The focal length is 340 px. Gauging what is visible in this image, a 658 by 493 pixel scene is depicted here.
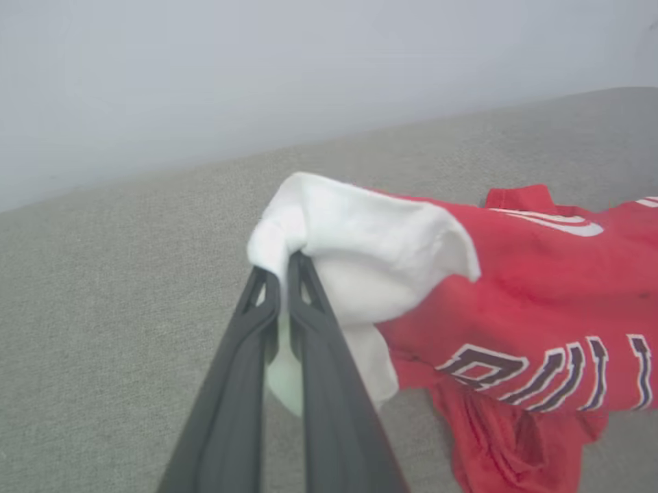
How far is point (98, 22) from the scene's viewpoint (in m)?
0.359

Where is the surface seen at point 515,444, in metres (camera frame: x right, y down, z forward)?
(0.105, 0.112, 0.196)

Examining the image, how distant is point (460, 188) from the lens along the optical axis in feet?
1.121

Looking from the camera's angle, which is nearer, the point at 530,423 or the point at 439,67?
the point at 530,423

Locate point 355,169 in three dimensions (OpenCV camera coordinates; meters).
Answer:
(0.028, -0.084, 0.368)

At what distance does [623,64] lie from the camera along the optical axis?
67.4cm

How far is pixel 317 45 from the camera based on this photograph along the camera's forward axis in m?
0.463

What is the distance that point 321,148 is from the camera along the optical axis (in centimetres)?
40.0

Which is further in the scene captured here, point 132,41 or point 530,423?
point 132,41

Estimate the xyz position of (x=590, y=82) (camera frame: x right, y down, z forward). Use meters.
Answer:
(0.521, -0.328, 0.679)

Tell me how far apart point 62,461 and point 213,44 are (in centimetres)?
46.3

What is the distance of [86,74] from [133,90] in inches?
2.31

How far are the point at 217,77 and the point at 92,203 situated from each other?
24.1cm

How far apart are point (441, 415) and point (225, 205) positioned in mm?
258

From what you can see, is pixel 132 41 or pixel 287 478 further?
pixel 132 41

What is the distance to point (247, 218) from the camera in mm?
318

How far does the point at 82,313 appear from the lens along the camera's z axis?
9.96 inches

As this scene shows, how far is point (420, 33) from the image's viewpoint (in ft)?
1.631

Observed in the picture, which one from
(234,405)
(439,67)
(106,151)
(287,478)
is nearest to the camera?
(234,405)

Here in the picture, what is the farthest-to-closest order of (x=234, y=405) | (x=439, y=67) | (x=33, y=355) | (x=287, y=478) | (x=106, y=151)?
(x=439, y=67) > (x=106, y=151) > (x=33, y=355) > (x=287, y=478) > (x=234, y=405)

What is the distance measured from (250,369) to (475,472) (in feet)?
0.622

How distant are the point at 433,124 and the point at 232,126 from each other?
0.297 metres

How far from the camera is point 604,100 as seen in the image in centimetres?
48.0
